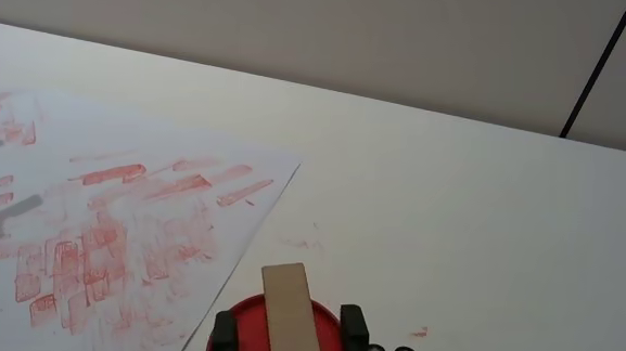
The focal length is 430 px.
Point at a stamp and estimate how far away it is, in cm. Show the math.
Position in the image: (292, 328)
Endpoints: (269, 333), (316, 327)
Apparent size = √((316 - 269)² + (333 - 327)²) = 47 px
Real size ≈ 1.7 cm
Depth = focal length × real size / apparent size = 430 × 1.7 / 47 = 15.6 cm
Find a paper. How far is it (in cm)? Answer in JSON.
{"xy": [93, 237], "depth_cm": 24.7}
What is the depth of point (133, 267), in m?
0.233
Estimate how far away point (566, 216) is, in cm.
26.1
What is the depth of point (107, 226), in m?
0.254
